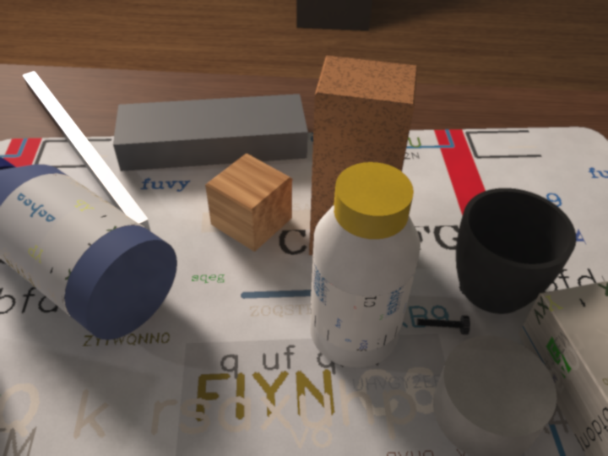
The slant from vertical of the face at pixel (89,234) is 86 degrees.
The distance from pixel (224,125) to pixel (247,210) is 0.089 m.
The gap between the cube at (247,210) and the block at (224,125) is 0.030 m.
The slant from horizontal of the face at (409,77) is 0 degrees.
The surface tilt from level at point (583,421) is 90 degrees.
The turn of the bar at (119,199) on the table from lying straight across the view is 53 degrees.
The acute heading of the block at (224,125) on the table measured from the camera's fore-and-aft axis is 82 degrees.
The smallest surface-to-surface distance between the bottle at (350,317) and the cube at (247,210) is 0.049 m.
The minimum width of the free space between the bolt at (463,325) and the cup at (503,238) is 0.010 m.
